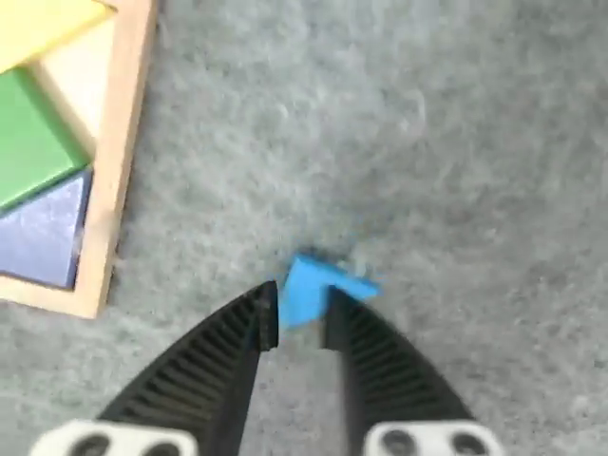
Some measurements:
Straight-line distance, the surface at (523, 403) to the surface at (408, 134): 134mm.
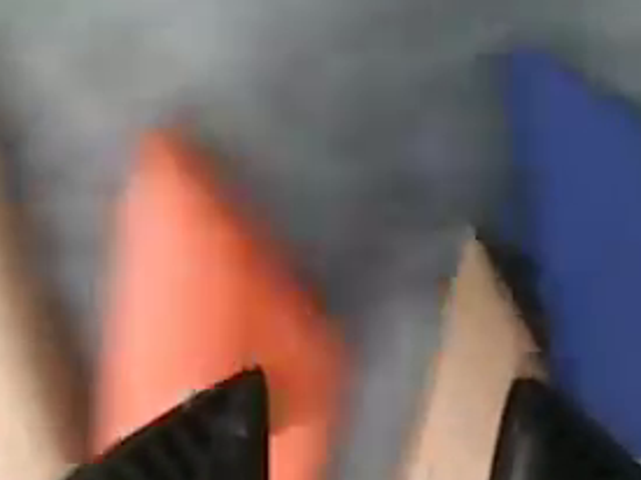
Straight-line distance, the surface at (404, 17) to the surface at (574, 248): 32mm.
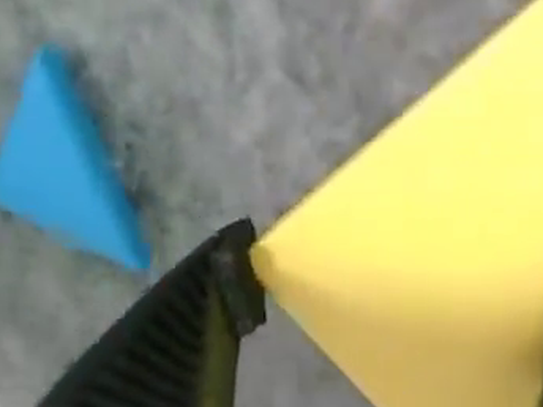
Straight-line distance, the surface at (198, 231) to the surface at (270, 179): 21mm.
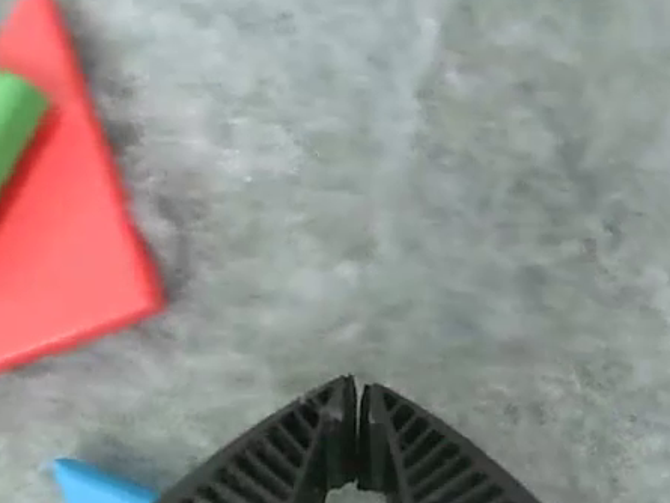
Straight-line distance, the surface at (110, 491) to the surface at (341, 289): 55mm.
